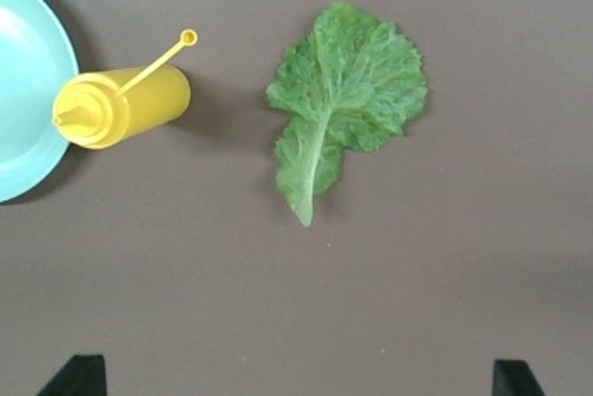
Query: Where do I need to move, side to side and up and down, to be pointing at the leaf at column 350, row 82?
a: 1.6 centimetres right and 6.0 centimetres up
b: 1.6 centimetres right and 6.0 centimetres down
Result: a
Query: What's the approach distance from the fingertips to the leaf at column 350, row 82?
a: 36.6 centimetres
b: 98.6 centimetres
c: 22.3 centimetres
d: 60.1 centimetres
Result: a
